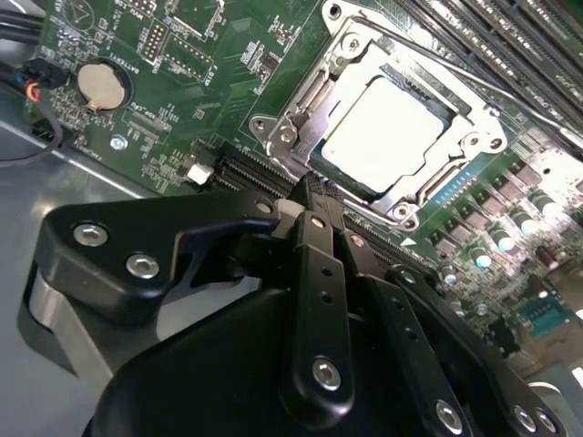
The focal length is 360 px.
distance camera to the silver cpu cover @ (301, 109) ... 0.155 m
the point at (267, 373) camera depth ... 0.065 m
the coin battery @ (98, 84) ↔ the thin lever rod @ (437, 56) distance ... 0.142 m
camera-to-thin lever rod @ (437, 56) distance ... 0.145 m
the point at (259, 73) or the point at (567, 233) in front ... the point at (259, 73)
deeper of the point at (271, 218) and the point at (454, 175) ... the point at (454, 175)
